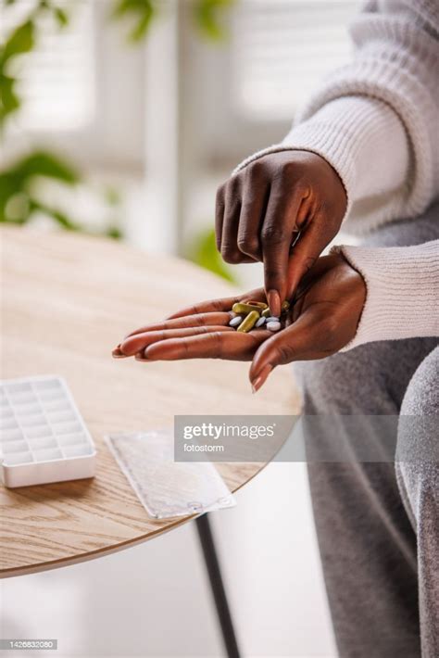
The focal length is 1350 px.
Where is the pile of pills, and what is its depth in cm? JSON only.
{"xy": [256, 316], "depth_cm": 96.5}
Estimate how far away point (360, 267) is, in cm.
97.8
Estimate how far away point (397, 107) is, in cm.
116.4
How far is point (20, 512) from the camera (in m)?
0.933
